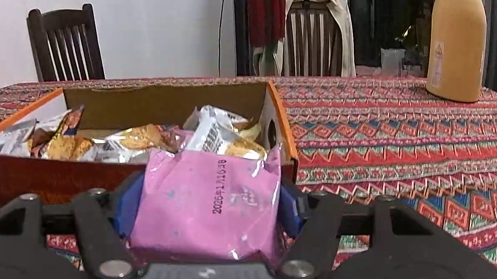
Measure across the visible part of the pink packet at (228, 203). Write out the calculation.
Actual span ≈ 5.4 cm
Edges: (139, 202), (278, 205)
Span in the image = sqrt((278 - 139)^2 + (205 - 202)^2) = 139 px
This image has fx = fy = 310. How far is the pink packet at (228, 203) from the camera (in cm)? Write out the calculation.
Depth = focal length * actual span / span in the image = 310 * 5.4 / 139 = 12.0 cm
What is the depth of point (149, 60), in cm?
208.9
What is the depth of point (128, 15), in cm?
174.9
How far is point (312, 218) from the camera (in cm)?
8.0
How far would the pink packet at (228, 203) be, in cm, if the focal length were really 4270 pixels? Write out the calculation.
Depth = focal length * actual span / span in the image = 4270 * 5.4 / 139 = 165.9 cm
